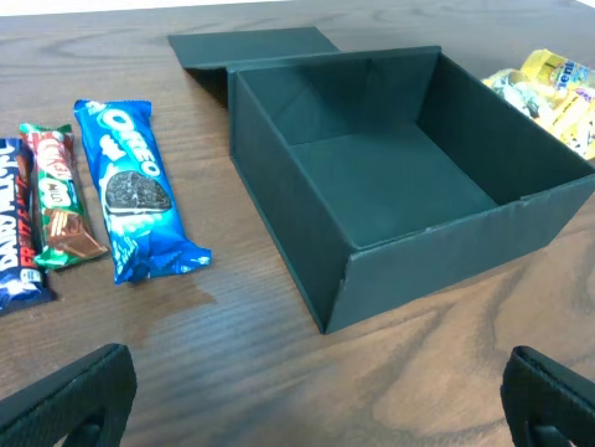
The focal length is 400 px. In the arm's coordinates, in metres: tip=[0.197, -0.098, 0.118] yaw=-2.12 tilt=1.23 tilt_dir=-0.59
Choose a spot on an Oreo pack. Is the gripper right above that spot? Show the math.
Oreo pack: at (154, 252)
Going straight down, the gripper lands: below the picture
Error right in the picture: about -0.081 m
Error up in the picture: about 0.110 m
Picture right, in the arm's axes = (cos(yaw), sin(yaw)) = (cos(-2.12), sin(-2.12)) = (-0.522, -0.853)
Picture up, in the arm's axes = (-sin(yaw), cos(yaw)) = (0.853, -0.522)
Move = error right * picture right + error up * picture up = -0.081 * (-0.522, -0.853) + 0.110 * (0.853, -0.522) = (0.136, 0.012) m
Target = tip + move = (0.197, -0.098) + (0.136, 0.012) = (0.333, -0.086) m
Length of the move = sqrt(0.136^2 + 0.012^2) = 0.137 m
Lined up (within 0.02 m)? 0.137 >= 0.02, so no
